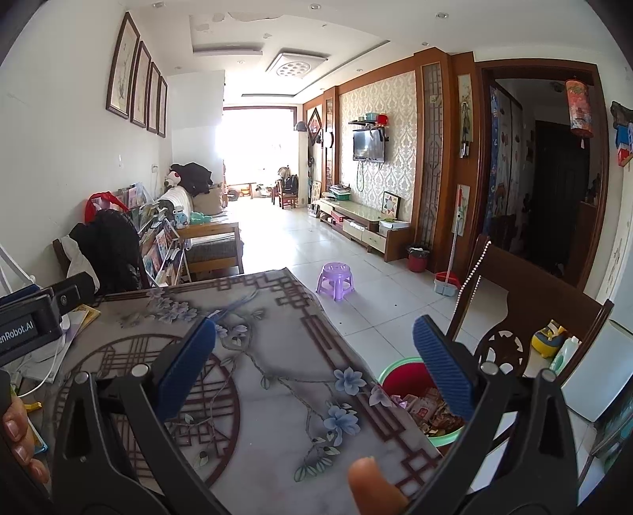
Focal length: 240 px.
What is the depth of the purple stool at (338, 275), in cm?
199.8
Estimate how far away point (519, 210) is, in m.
2.310
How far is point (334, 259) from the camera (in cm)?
270.9
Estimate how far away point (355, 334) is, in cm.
155.8
